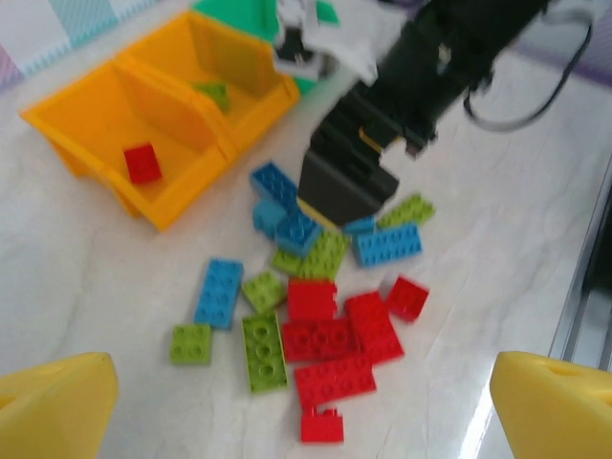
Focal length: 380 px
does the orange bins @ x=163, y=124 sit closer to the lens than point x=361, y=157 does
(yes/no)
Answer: no
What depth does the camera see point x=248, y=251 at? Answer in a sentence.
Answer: The range from the camera to point x=248, y=251 is 15.2in.
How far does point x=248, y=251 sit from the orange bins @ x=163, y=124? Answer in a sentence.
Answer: The segment joining the orange bins @ x=163, y=124 and point x=248, y=251 has a length of 7.6in.
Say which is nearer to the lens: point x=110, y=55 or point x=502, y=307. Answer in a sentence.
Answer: Of the two, point x=110, y=55 and point x=502, y=307, the one nearest the camera is point x=502, y=307.
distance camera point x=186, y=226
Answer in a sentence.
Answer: The distance from the camera to point x=186, y=226 is 15.7in.
